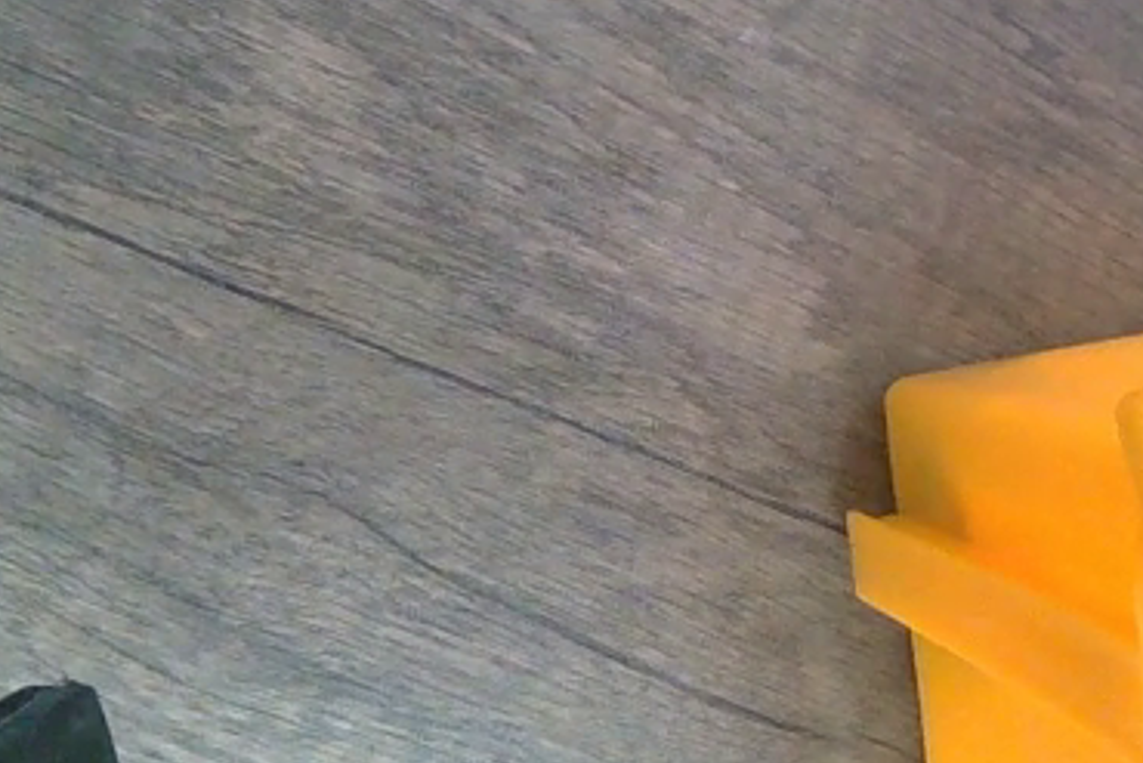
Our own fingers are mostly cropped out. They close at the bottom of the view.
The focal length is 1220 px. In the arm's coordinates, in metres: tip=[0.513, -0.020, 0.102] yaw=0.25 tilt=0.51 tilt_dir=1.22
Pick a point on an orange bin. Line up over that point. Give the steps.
Orange bin: pixel (1061, 560)
Going straight down, the gripper lands at: (495, 535)
Gap right in the image ≈ 0.061 m
Gap up in the image ≈ 0.002 m
Image right, in the arm's axes = (cos(yaw), sin(yaw)) = (cos(0.25), sin(0.25)) = (0.969, 0.247)
Image up, in the arm's axes = (-sin(yaw), cos(yaw)) = (-0.247, 0.969)
Move = gap right * image right + gap up * image up = 0.061 * (0.969, 0.247) + 0.002 * (-0.247, 0.969) = (0.059, 0.017) m
New position = tip + move = (0.513, -0.020) + (0.059, 0.017) = (0.572, -0.003) m
Length of the move = sqrt(0.059^2 + 0.017^2) = 0.061 m
Already lined up (within 0.02 m)? 0.061 >= 0.02, so no
